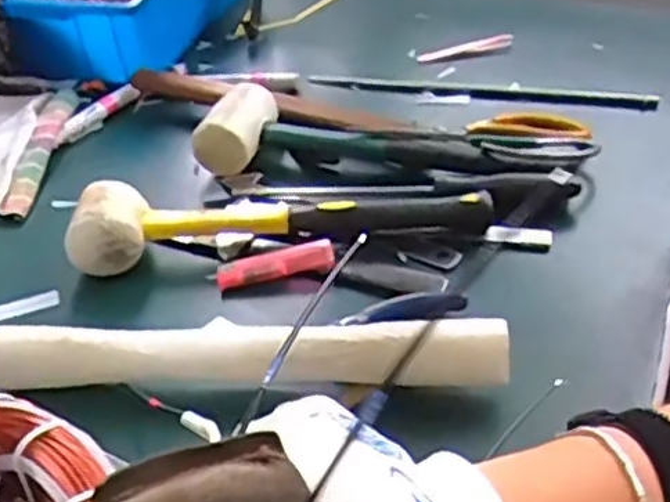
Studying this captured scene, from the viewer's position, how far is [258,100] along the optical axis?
26.49 inches

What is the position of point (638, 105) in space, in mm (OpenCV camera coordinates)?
(263, -126, 720)

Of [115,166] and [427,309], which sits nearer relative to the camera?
[427,309]

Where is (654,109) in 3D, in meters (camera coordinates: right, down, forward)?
(0.275, -0.122, 0.717)

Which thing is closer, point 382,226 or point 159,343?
point 159,343

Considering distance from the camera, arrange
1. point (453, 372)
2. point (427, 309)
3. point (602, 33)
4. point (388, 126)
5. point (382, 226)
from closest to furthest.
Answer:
point (453, 372), point (427, 309), point (382, 226), point (388, 126), point (602, 33)

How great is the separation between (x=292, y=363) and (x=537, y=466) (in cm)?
19.0

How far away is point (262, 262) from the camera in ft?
1.846

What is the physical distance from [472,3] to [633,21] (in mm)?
164

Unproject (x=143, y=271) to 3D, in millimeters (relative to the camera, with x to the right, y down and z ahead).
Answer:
(-132, 14, 584)

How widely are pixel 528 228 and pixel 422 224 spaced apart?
0.246 feet

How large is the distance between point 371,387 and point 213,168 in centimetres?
26.6

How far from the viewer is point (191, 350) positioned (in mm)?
479

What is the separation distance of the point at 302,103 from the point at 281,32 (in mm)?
260

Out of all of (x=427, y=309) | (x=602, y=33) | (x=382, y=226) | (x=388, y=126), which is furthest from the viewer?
(x=602, y=33)

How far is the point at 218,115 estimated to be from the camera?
2.126 ft

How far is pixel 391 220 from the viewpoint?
0.577m

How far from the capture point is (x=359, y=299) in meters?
0.546

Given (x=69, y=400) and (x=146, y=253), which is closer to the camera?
(x=69, y=400)

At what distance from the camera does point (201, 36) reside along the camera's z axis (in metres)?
0.872

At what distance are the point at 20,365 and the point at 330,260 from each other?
0.667 ft

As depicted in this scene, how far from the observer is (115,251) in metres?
0.557

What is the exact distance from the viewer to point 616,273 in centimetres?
58.0
